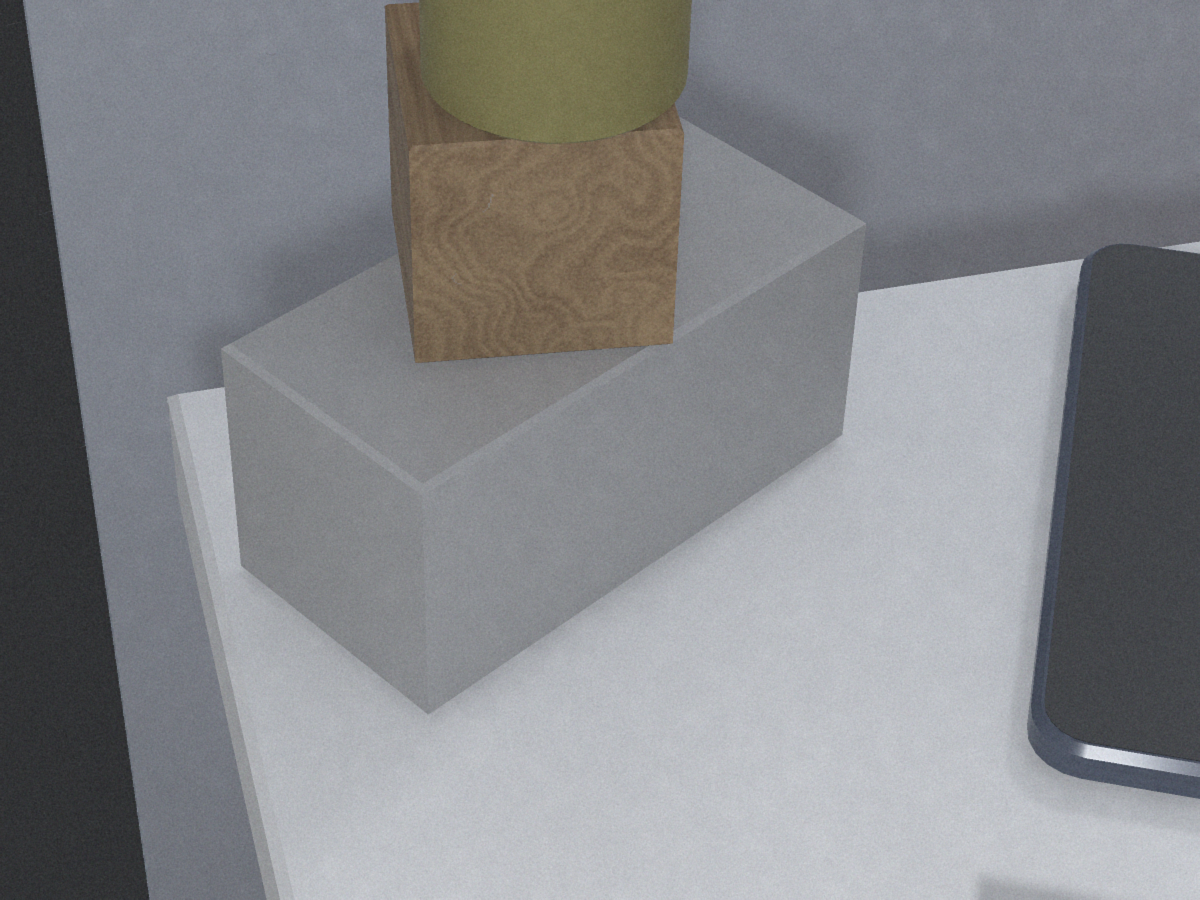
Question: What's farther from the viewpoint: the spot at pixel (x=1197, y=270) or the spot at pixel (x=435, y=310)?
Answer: The spot at pixel (x=1197, y=270)

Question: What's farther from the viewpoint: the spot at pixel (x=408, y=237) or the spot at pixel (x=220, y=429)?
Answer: The spot at pixel (x=220, y=429)

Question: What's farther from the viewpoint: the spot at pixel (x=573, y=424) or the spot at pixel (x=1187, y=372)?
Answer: The spot at pixel (x=1187, y=372)

